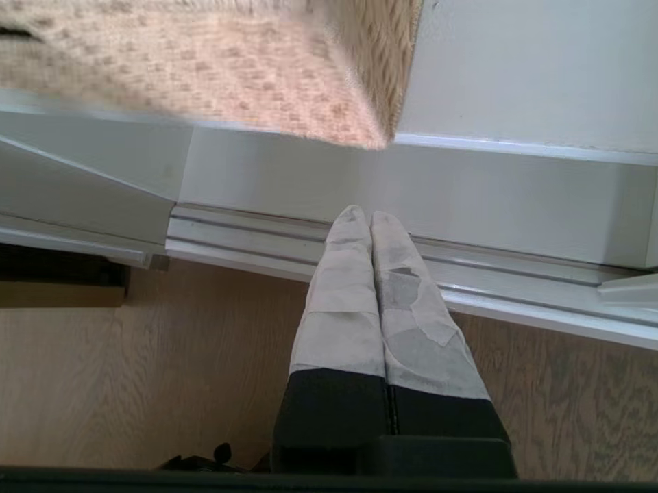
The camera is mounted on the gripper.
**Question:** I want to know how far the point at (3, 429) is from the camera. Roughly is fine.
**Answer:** 40 in

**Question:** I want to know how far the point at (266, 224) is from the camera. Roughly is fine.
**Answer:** 31 in

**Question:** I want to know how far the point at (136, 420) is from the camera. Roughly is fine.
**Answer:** 36 in

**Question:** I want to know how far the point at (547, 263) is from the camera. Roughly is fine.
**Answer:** 26 in

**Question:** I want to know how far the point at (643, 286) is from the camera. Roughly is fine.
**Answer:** 18 in

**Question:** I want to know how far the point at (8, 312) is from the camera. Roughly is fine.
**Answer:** 41 in

